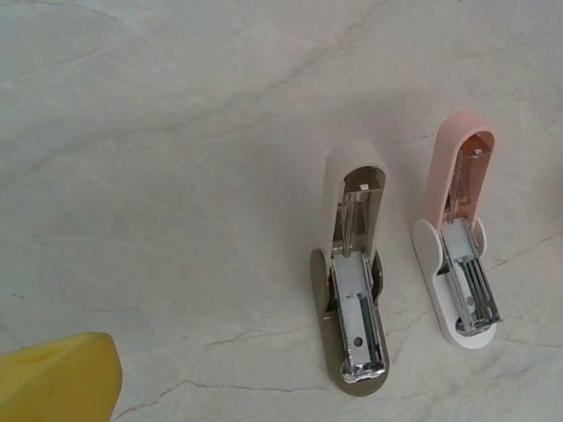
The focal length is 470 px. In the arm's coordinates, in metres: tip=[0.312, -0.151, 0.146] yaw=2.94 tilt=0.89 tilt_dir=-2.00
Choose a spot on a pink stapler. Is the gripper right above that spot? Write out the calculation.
Pink stapler: at (448, 237)
Spot straight below the gripper: (276, 371)
Offset right in the picture ≈ 0.076 m
Offset up in the picture ≈ 0.059 m
Picture right, in the arm's axes = (cos(yaw), sin(yaw)) = (cos(2.94), sin(2.94)) = (-0.980, 0.200)
Picture up, in the arm's axes = (-sin(yaw), cos(yaw)) = (-0.200, -0.980)
Move = offset right * picture right + offset up * picture up = 0.076 * (-0.980, 0.200) + 0.059 * (-0.200, -0.980) = (-0.086, -0.043) m
Target = tip + move = (0.312, -0.151) + (-0.086, -0.043) = (0.226, -0.194) m
Distance to move = sqrt((-0.086)^2 + (-0.043)^2) = 0.096 m
Lined up (within 0.02 m)? 0.096 >= 0.02, so no
